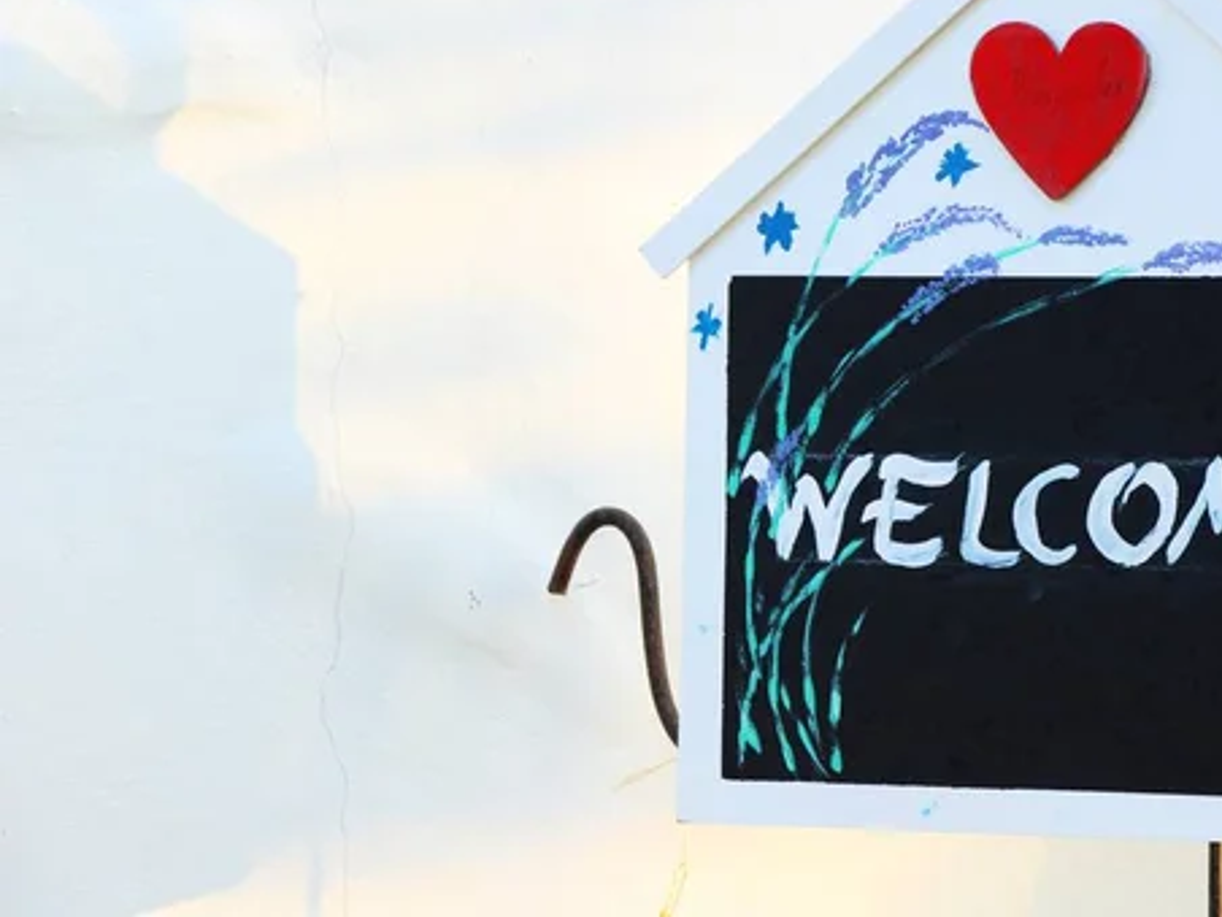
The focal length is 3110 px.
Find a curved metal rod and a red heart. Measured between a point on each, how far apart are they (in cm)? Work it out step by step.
Curved metal rod: at (644, 599), depth ≈ 120.8 cm
Red heart: at (1058, 96), depth ≈ 107.3 cm
Difference across the image ≈ 23.7 cm
Depth difference = 120.8 - 107.3 = 13.5 cm
Straight-line distance = √(difference across the image² + depth difference²) = √(23.7² + 13.5²) = 27.3 cm
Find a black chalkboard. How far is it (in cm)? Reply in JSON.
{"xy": [1080, 618], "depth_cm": 107.8}
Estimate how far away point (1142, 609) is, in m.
1.076
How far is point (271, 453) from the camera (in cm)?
140.9
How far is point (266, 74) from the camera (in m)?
1.417
